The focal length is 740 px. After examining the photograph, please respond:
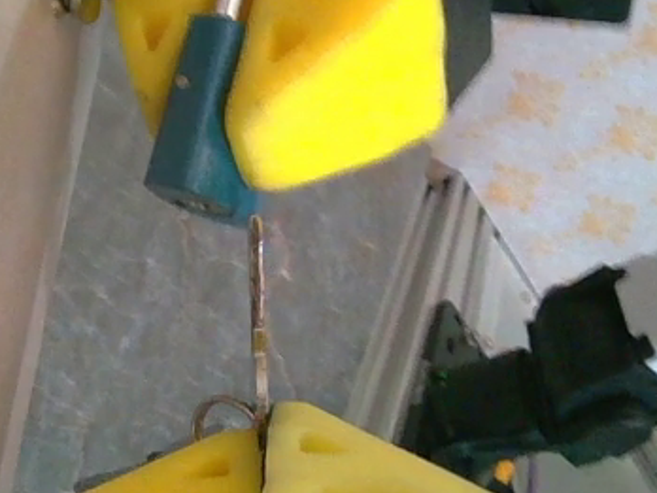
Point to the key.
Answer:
(259, 323)

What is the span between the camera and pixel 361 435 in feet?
0.277

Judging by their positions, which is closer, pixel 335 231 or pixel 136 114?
pixel 136 114

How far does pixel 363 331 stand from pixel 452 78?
35.4 cm

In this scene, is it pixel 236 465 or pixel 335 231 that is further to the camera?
pixel 335 231

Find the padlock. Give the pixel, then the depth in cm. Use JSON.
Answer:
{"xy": [197, 123], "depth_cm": 9.4}

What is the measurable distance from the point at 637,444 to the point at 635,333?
73 mm

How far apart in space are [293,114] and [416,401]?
1.336 feet

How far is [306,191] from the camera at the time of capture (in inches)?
18.64

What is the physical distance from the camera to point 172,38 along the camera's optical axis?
0.336 feet

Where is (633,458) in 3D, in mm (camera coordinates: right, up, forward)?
(330, -228, 870)

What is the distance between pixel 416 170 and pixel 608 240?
0.232 meters

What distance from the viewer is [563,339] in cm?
43.2

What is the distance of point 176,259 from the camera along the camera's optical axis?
342mm

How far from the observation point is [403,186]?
616 millimetres

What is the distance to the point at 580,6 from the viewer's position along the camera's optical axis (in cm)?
15.0

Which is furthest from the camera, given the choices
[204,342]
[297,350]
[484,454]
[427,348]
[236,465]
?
[427,348]

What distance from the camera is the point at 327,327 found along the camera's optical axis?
432 mm

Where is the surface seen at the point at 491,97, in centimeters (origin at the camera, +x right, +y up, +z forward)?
(15.5, 14.4, 71.9)
